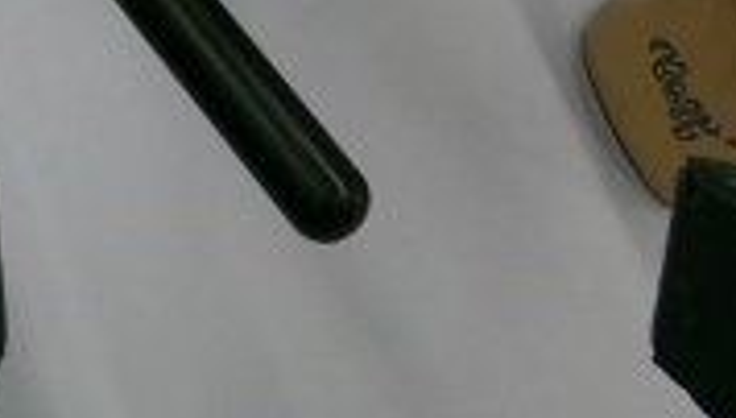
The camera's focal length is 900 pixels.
**Looking at this photo, what's the depth of the point at (680, 68) (meters)? No need to be exact. Number only.**
0.28

**i need the depth for the point at (39, 225)
I need it in meters. No need to be exact. Number only.**
0.21

**Guess how far the point at (423, 14) is from the lens. I need it in meters. No need to be exact. Number only.**
0.29

**Depth-wise, which is further back, the point at (663, 126) or the point at (692, 357)?**
point at (663, 126)

